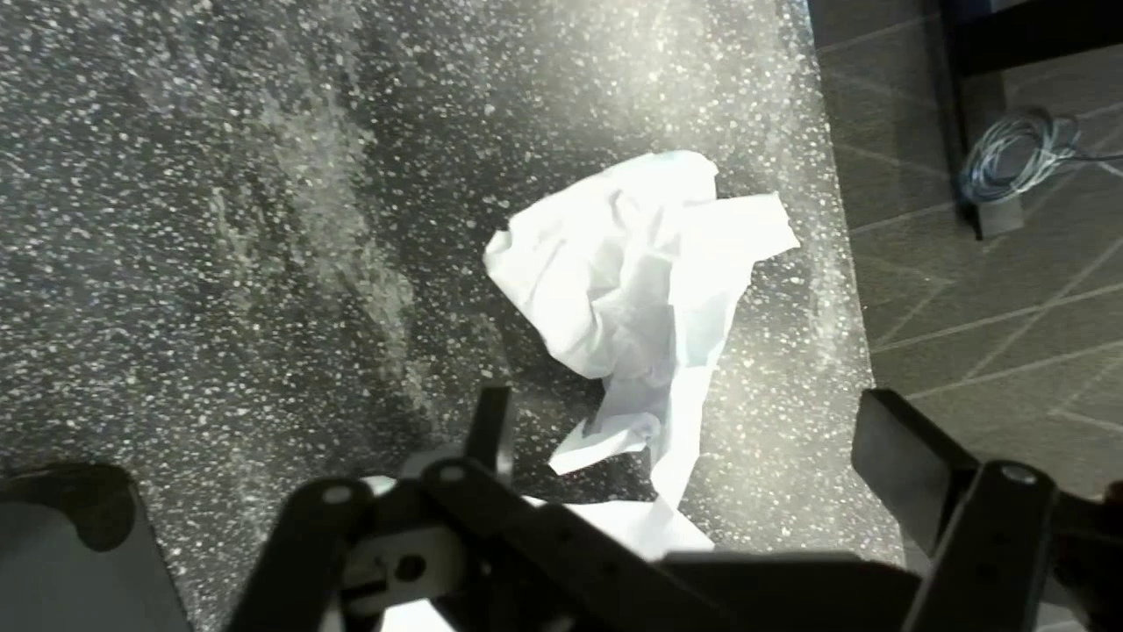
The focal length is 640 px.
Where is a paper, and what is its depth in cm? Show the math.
Pixel: (621, 262)
Edge pixels: (486, 247), (718, 355)
Size in pixels = sqrt((718 - 486)^2 + (355 - 247)^2) = 256 px
Physical size: about 9.8 cm
Depth = focal length * physical size / size in pixels = 640 * 9.8 / 256 = 24.5 cm
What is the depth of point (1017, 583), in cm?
8.2
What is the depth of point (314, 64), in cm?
27.7
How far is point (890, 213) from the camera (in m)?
1.113
